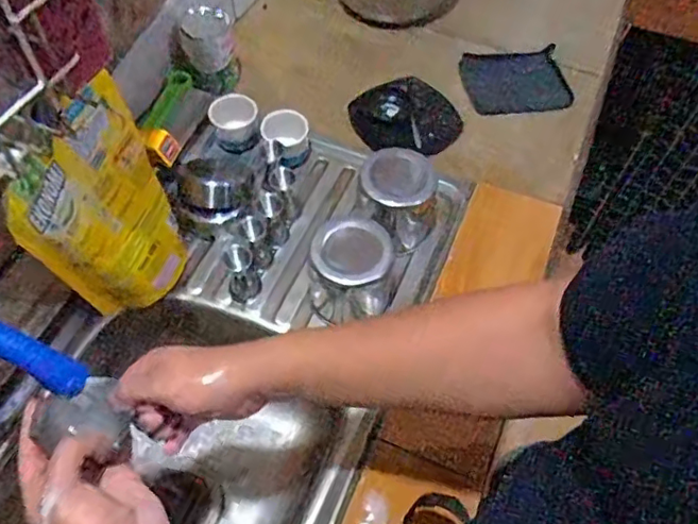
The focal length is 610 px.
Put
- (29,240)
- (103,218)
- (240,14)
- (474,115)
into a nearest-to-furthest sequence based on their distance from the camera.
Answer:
1. (29,240)
2. (103,218)
3. (474,115)
4. (240,14)

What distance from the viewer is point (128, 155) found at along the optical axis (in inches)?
27.09

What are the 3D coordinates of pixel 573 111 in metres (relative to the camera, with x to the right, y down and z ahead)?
(0.345, -0.232, 0.937)

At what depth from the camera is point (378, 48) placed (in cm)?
102.8

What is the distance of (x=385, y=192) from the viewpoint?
0.726 meters

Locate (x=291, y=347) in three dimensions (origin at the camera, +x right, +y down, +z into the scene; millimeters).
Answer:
(-42, 63, 447)

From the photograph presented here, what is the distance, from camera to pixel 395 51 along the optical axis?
1.016 metres

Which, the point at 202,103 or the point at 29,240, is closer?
the point at 29,240

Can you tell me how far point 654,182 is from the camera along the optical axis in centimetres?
55.6

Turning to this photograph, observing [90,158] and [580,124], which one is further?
[580,124]

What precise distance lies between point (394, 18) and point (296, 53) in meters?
0.192

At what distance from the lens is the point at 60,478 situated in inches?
16.28

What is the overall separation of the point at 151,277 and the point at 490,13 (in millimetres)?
889

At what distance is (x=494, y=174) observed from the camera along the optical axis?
0.852m

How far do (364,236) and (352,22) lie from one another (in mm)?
511

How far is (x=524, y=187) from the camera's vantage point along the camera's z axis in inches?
33.52

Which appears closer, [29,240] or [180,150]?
[29,240]

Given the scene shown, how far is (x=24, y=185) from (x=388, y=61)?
641mm

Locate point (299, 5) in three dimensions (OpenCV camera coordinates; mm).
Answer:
(-84, -429, 1026)

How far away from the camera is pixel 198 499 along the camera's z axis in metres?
0.726

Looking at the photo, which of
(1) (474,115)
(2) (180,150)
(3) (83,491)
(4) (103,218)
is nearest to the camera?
(3) (83,491)

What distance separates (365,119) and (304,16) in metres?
0.255

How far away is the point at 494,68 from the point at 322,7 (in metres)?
0.304
